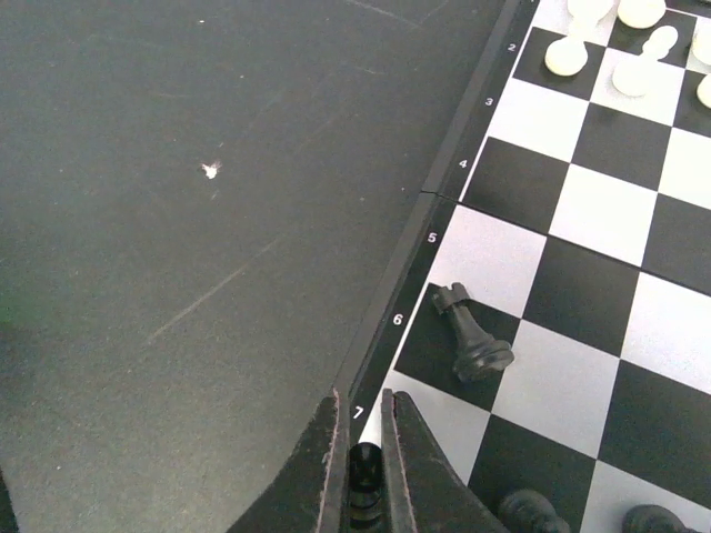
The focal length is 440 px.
(1) Find the difference in distance from the camera, the spot at (292, 79) versus the spot at (166, 465). (Unit: mm) Leave out the unit.
Solution: 59
(2) What is the depth value of the spot at (273, 438)? (Unit: mm) Leave out the unit.
Solution: 142
(3) What's the camera's distance to the spot at (299, 89)? (Unit: mm) Leave out the unit.
Solution: 196
(4) What depth would a depth sensor at the camera report for the spot at (583, 240)? (Unit: mm) Leave out the unit.
Solution: 148
(5) Give me the depth of the spot at (44, 340). (Unit: mm) Leave out the unit.
Solution: 156
(6) How distant is the spot at (44, 340) from the spot at (273, 438)? (Unit: mm) Leave out the unit.
Solution: 92
